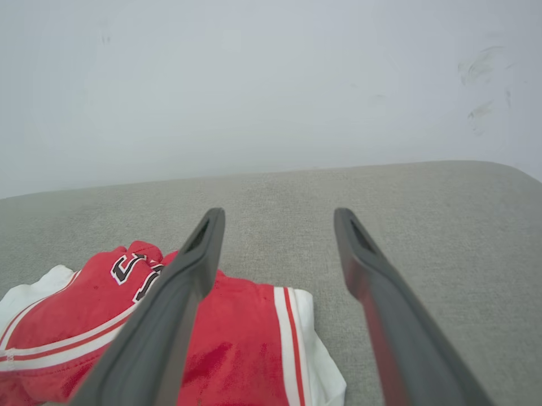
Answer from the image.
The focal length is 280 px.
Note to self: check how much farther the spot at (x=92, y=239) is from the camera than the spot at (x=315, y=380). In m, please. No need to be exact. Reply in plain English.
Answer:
The depth gap between the spot at (x=315, y=380) and the farther spot at (x=92, y=239) is 0.19 meters.
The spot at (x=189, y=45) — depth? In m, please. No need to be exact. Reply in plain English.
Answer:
In this image, the depth of the spot at (x=189, y=45) is roughly 0.55 meters.
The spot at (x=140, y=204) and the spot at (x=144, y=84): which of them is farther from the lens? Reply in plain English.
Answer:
In this photo, of the spot at (x=140, y=204) and the spot at (x=144, y=84), the more distant one is the spot at (x=144, y=84).
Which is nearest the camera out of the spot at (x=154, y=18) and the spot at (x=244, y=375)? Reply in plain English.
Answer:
Of the spot at (x=244, y=375) and the spot at (x=154, y=18), the one nearer the lens is the spot at (x=244, y=375).
